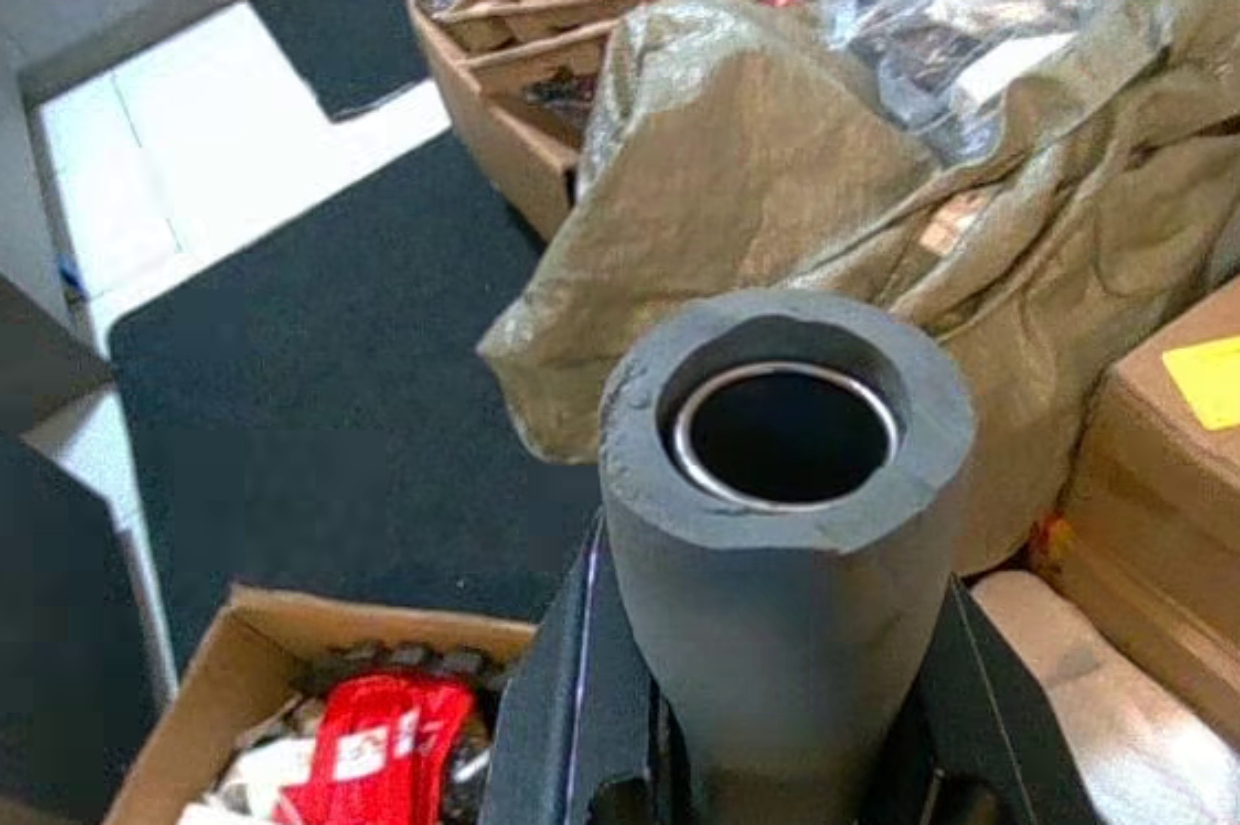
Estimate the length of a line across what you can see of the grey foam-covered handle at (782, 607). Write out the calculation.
Physical span ≈ 2.2 cm
Opposite edges: (625, 607), (938, 607)
Span in pixels = 938 - 625 = 313 px
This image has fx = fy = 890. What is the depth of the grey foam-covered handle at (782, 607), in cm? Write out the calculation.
Distance = focal length · physical span / span in pixels = 890 · 2.2 / 313 = 6.3 cm
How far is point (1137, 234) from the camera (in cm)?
65.9
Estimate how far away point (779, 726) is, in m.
0.066
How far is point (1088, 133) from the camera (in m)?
0.587
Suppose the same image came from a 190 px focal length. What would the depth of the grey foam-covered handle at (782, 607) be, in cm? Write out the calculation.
Distance = focal length · physical span / span in pixels = 190 · 2.2 / 313 = 1.3 cm
